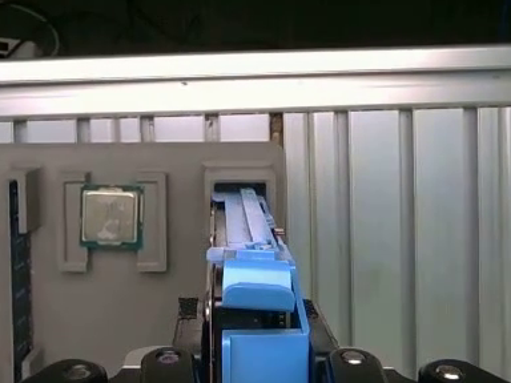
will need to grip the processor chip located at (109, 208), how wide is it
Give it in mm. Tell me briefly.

To grasp the processor chip located at (109, 208), the gripper must open about 35 mm.

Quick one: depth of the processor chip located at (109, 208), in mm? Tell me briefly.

The distance between the lens and the processor chip located at (109, 208) is 309 mm.

